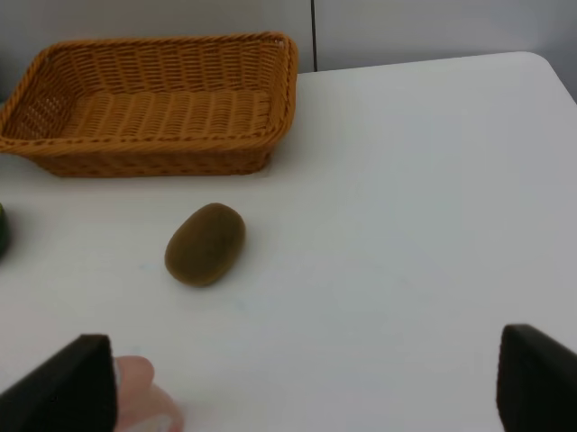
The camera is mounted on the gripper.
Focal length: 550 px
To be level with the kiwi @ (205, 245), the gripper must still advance 12.4in.
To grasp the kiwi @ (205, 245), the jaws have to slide left.
